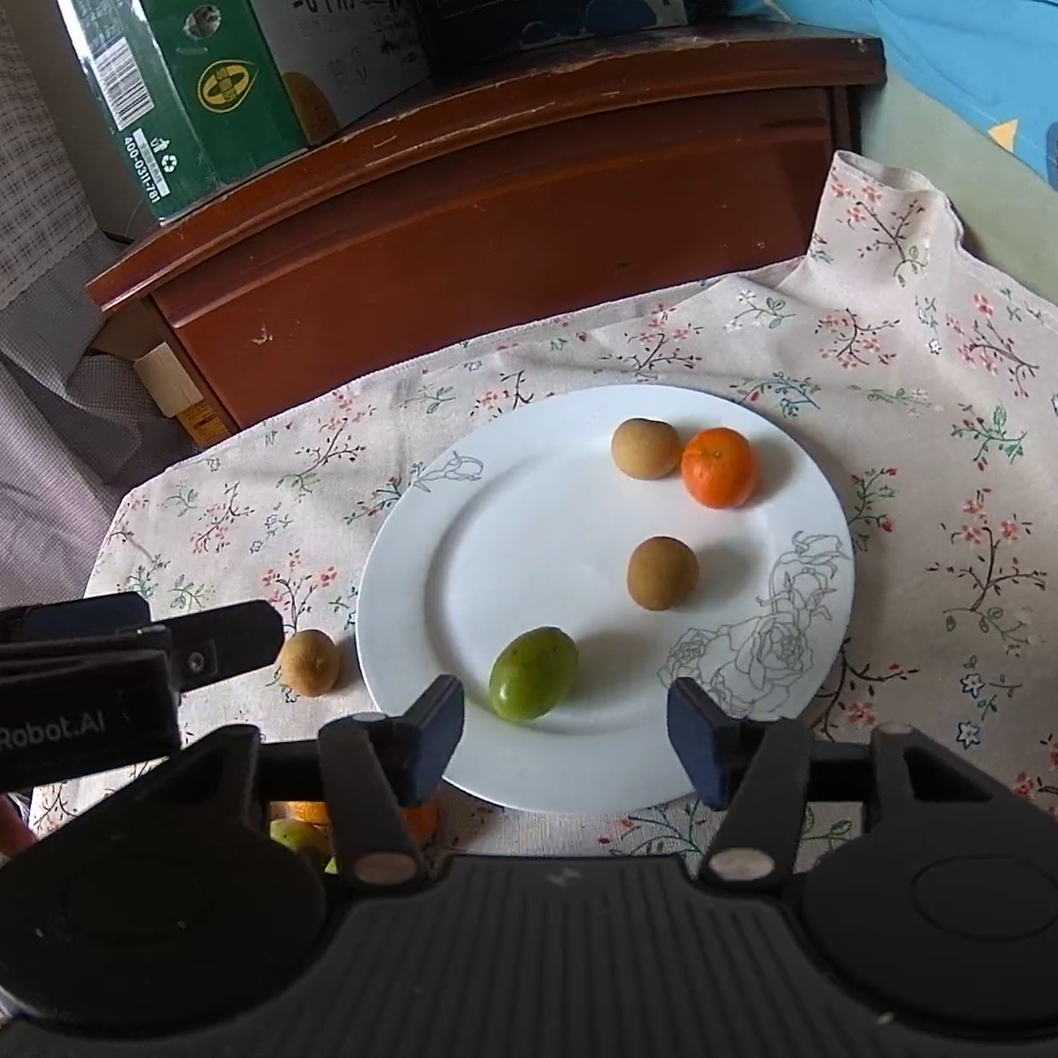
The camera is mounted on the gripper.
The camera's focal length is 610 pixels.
the green fruit located at (531, 674) long side: 36 mm
the green fruit located at (531, 674) est. width: 26 mm
the flowered cloth located at (1033, 516) ↔ the green fruit located at (531, 674) distance: 227 mm
